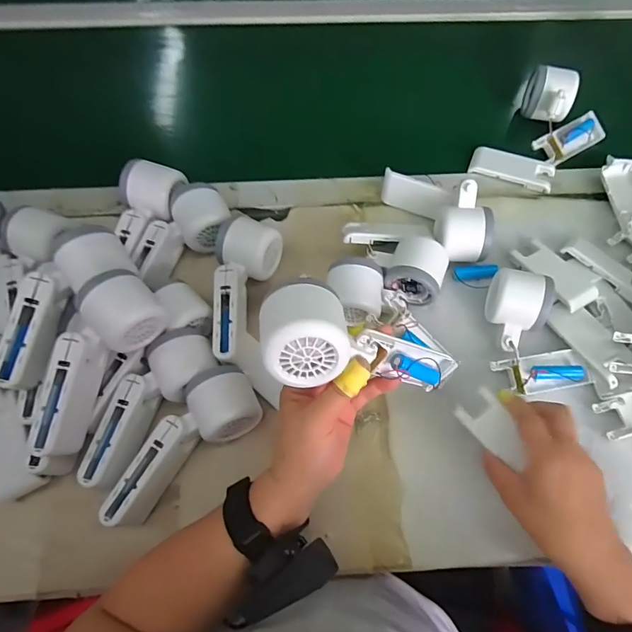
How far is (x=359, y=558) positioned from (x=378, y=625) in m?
0.07

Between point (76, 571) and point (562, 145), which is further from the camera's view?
point (562, 145)

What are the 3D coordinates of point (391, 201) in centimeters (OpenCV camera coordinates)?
(9.2, -13.1, 49.6)

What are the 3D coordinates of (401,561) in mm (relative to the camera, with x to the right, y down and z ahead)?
(79, 225, 348)

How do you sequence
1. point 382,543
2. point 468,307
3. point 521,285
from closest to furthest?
point 382,543 < point 521,285 < point 468,307

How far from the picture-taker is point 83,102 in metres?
0.95

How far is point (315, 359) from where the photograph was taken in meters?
0.27

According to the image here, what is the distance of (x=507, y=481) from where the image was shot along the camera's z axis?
31.5cm

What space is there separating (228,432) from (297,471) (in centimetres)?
10.8

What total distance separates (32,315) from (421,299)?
361 millimetres

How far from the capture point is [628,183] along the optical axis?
1.573 ft

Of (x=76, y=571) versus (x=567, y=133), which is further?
(x=567, y=133)

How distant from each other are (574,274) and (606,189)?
0.13 meters

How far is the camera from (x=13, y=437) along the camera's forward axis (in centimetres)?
39.4

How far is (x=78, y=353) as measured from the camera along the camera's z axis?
1.204ft

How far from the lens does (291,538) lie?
0.31 m

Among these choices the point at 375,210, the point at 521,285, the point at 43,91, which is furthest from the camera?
the point at 43,91

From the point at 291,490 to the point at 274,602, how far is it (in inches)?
3.17

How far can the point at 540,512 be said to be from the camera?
0.28 m

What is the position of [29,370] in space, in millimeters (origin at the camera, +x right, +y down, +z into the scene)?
(-242, 50, 377)

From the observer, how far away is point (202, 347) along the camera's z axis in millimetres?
405

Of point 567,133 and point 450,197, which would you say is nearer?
point 450,197

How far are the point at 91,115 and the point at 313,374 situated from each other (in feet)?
3.16
